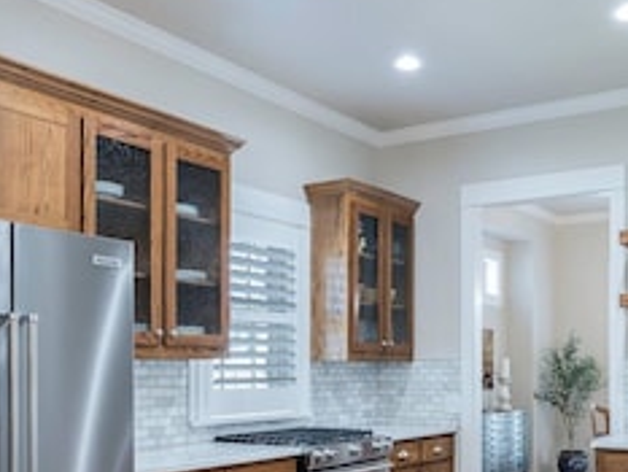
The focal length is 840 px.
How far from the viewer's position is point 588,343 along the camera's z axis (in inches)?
362

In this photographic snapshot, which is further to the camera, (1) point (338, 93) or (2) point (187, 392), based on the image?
(1) point (338, 93)

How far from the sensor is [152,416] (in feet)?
13.8

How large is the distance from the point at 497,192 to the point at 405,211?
64cm

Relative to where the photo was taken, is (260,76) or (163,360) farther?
(260,76)

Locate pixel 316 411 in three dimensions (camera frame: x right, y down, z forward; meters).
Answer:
(0.02, 1.14, 5.29)

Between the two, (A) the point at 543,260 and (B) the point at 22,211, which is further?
(A) the point at 543,260

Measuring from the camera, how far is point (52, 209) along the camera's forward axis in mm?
3530

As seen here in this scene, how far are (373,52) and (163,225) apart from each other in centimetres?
153

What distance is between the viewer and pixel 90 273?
10.1ft

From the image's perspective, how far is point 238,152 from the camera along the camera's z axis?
16.4ft

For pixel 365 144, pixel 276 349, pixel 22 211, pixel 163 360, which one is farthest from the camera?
pixel 365 144

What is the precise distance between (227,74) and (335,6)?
1028 mm

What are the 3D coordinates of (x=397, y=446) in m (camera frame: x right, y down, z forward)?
(0.51, 1.27, 4.89)

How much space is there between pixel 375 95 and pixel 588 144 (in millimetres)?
1380

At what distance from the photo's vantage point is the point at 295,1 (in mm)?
4090

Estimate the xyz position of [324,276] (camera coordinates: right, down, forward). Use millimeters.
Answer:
(79, 273, 5306)

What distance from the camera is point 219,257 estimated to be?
4.36m

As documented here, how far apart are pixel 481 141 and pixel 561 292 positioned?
4.22m

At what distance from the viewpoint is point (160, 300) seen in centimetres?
395

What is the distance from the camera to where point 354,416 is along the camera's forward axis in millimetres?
5587

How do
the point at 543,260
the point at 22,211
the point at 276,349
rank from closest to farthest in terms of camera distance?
the point at 22,211
the point at 276,349
the point at 543,260

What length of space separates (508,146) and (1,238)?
3.72 metres
